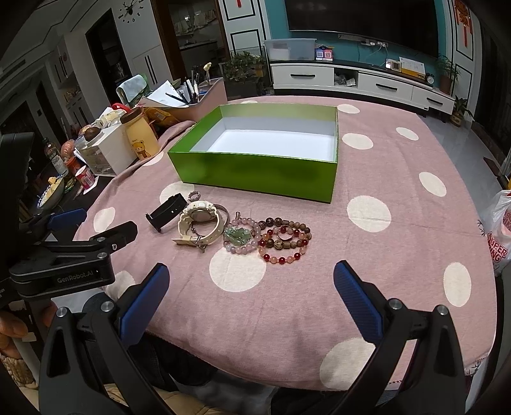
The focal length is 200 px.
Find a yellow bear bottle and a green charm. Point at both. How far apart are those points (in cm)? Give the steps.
Yellow bear bottle: pixel (142, 139), depth ≈ 42.8 cm
Green charm: pixel (238, 237), depth ≈ 25.0 cm
Gap in the image plane ≈ 34.1 cm
Depth gap = 42.8 - 25.0 = 17.8 cm
Distance = √(gap in the image plane² + depth gap²) = √(34.1² + 17.8²) = 38.5 cm
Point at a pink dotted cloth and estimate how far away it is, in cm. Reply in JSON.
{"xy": [400, 216], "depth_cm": 23.7}
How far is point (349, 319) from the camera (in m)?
0.170
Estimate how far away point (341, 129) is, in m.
0.415
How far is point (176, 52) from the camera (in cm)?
196.2
